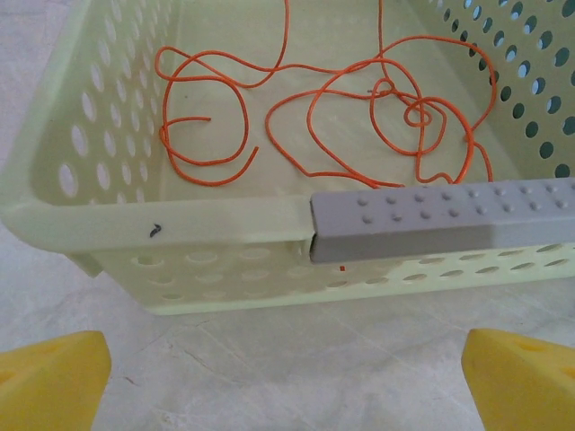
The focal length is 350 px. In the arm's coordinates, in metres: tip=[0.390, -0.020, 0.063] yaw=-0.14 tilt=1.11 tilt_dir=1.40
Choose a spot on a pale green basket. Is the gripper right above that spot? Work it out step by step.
Pale green basket: pixel (180, 224)
Where the gripper would land: (277, 387)
Error right in the image ≈ -0.024 m
Error up in the image ≈ 0.016 m
Image right, in the arm's axes = (cos(yaw), sin(yaw)) = (cos(-0.14), sin(-0.14)) = (0.990, -0.140)
Image up, in the arm's axes = (-sin(yaw), cos(yaw)) = (0.140, 0.990)
Move = error right × image right + error up × image up = -0.024 × (0.990, -0.140) + 0.016 × (0.140, 0.990) = (-0.022, 0.019) m
Target = tip + move = (0.390, -0.020) + (-0.022, 0.019) = (0.368, -0.001) m
Length of the move = √((-0.022)² + 0.019²) = 0.029 m
Lined up (within 0.02 m)? 0.029 ≥ 0.02, so no
